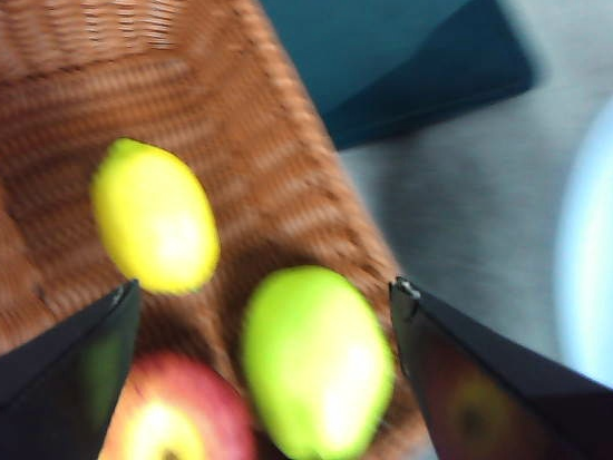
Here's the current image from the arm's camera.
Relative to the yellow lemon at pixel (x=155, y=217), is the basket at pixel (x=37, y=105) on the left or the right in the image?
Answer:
left
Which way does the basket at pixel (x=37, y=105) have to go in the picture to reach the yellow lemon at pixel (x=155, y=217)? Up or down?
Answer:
down
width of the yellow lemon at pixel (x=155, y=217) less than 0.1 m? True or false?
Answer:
true
